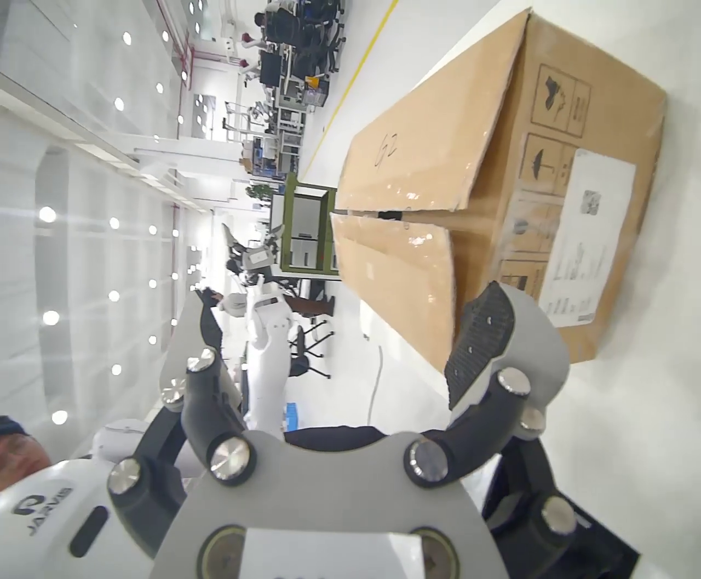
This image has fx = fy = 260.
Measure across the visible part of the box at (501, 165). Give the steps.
Physical size ≈ 23.4 cm
Opposite edges: (435, 367), (549, 23)
Size in the image = √((549 − 435)² + (367 − 23)²) = 362 px
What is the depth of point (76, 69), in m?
3.625
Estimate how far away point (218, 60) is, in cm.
589.9
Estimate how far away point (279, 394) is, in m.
0.624
